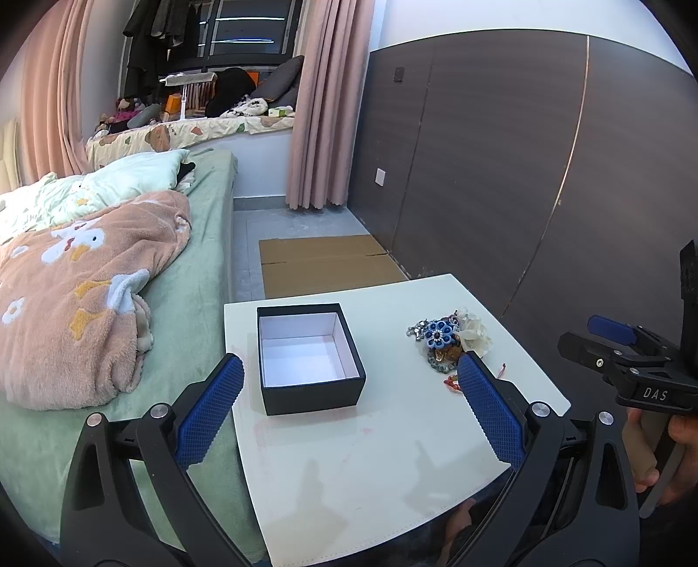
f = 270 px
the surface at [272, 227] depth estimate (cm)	156.4
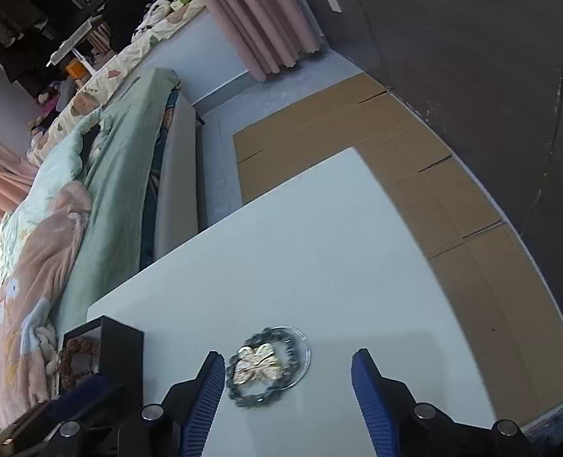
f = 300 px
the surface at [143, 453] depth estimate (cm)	5.0
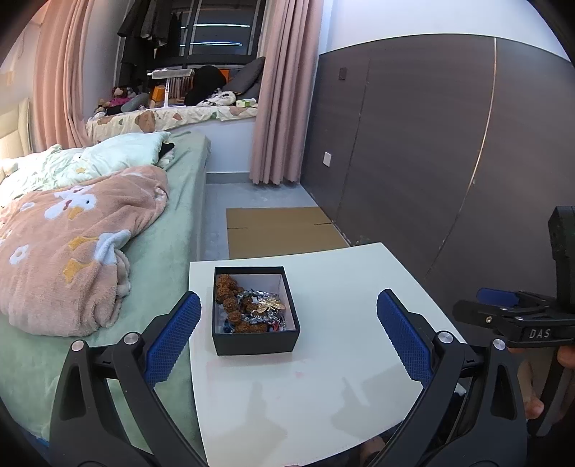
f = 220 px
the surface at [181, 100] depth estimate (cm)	166.0
